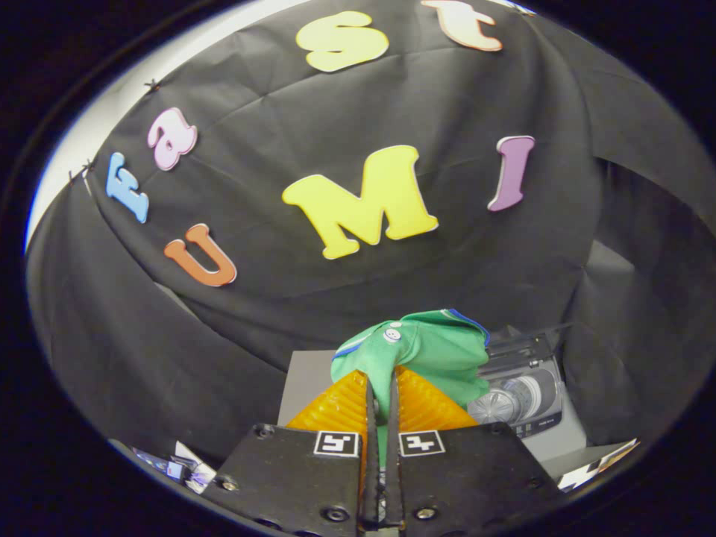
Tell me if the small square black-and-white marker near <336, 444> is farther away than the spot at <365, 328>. No
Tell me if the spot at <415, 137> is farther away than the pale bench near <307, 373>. No
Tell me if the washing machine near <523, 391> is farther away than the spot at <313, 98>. Yes
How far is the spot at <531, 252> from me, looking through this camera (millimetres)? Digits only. 763
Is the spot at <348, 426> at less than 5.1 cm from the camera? No
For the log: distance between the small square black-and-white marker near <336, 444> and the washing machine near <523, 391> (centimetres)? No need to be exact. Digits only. 79
